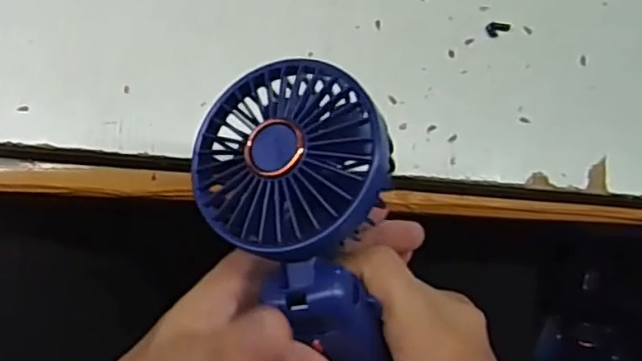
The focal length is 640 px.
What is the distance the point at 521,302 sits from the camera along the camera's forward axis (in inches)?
23.22

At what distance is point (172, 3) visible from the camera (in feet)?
1.295

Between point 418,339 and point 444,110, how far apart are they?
0.185 metres

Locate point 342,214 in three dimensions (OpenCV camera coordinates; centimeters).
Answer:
(0.7, 1.3, 25.4)

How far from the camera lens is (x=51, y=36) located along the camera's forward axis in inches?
14.85

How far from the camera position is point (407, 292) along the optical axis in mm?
269

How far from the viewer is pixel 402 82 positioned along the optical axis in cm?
40.9

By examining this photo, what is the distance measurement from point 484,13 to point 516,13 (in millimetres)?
21

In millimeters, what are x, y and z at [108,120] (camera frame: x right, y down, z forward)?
(-130, -36, 374)

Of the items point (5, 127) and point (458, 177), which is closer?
point (5, 127)

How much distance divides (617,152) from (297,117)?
241mm

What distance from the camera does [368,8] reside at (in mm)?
414

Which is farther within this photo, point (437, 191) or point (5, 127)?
point (437, 191)

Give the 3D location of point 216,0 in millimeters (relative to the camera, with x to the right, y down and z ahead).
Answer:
(-67, -116, 401)

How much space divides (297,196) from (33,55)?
0.219 meters

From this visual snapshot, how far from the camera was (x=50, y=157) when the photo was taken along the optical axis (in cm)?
37.2

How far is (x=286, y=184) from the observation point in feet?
0.867

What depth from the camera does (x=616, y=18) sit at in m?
0.440

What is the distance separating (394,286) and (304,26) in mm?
200

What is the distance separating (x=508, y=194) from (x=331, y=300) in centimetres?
20.2
